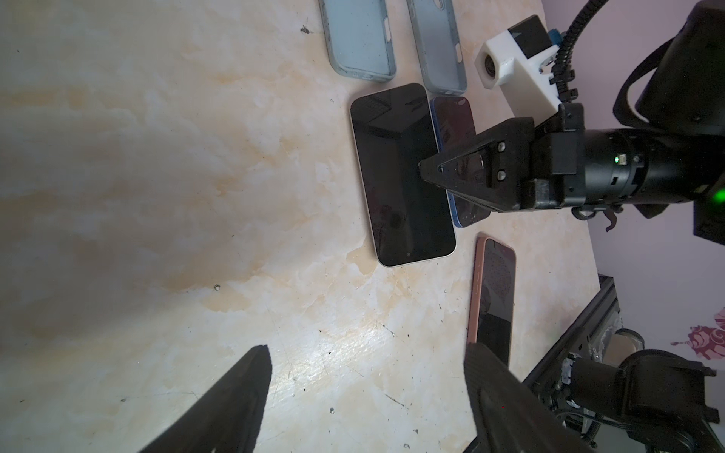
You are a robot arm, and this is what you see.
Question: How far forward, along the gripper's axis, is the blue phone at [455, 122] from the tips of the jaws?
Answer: Measured along the approach axis, the fingertips are short of the blue phone at [455, 122] by 264 millimeters.

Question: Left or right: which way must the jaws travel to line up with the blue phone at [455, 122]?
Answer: The lateral correction needed for the blue phone at [455, 122] is to the right.

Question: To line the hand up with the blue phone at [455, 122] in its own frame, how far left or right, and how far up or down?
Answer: The alignment correction needed for the blue phone at [455, 122] in the gripper's own frame is 111 millimeters to the right and 45 millimeters up.

